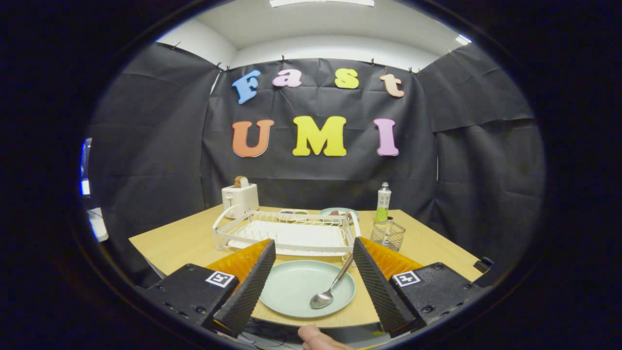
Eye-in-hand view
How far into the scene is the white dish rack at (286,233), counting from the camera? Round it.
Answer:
52 cm.
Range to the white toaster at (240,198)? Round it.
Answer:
64 cm.
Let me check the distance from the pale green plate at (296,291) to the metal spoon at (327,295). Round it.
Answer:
6 cm.
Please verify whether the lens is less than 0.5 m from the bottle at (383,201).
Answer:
No.
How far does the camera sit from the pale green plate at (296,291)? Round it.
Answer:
23 cm.
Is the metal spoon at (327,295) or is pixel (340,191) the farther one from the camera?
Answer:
Pixel (340,191).
